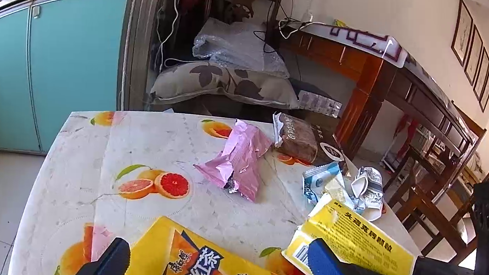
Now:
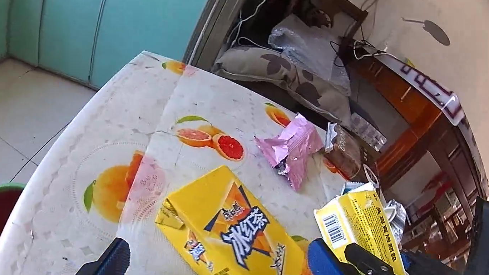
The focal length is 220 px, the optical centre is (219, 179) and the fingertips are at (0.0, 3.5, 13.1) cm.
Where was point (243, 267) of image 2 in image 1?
out of view
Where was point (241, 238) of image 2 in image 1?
out of view
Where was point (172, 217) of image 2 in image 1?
out of view
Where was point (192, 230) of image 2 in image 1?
out of view
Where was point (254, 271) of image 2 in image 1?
out of view
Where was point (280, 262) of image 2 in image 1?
out of view
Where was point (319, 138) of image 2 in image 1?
[264, 137]
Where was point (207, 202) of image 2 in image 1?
[152, 262]
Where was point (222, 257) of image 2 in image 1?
out of view
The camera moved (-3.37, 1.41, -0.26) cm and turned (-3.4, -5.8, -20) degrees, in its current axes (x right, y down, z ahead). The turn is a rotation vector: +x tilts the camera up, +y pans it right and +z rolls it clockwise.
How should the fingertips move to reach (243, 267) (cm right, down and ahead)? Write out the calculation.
Match in image 1: out of view, so can't triangulate
Depth ≈ 11.5 cm
Right of the camera ≈ 1.3 cm
Down from the camera ≈ 4.9 cm
From the fingertips = (right, down, depth) - fingertips = (1.3, 4.9, 11.5) - (0.0, 3.5, 13.1) = (1.3, 1.4, -1.6) cm
Between the fingers? yes
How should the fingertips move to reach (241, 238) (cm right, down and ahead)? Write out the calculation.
Match in image 1: out of view, so can't triangulate
Depth ≈ 12.6 cm
Right of the camera = (x - centre x) × depth / focal length = (241 - 219) × 12.6 / 220 = 1.3 cm
Down from the camera = (y - centre y) × depth / focal length = (238 - 179) × 12.6 / 220 = 3.4 cm
From the fingertips = (right, down, depth) - fingertips = (1.3, 3.4, 12.6) - (0.0, 3.5, 13.1) = (1.3, -0.1, -0.5) cm
Between the fingers? yes
